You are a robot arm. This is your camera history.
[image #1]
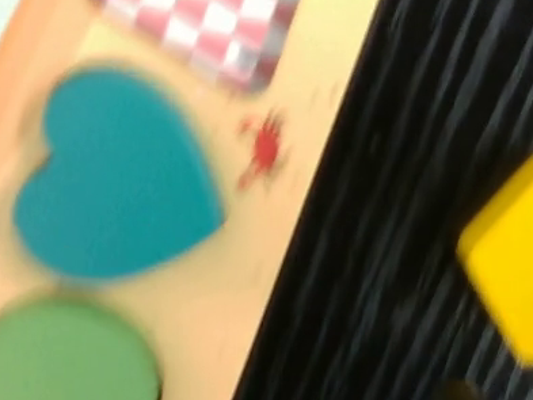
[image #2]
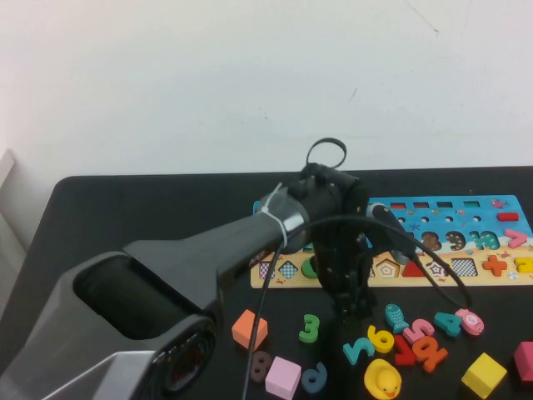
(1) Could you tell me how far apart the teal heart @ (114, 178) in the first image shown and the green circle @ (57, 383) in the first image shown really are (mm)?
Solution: 41 mm.
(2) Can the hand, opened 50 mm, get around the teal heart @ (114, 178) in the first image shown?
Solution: Yes.
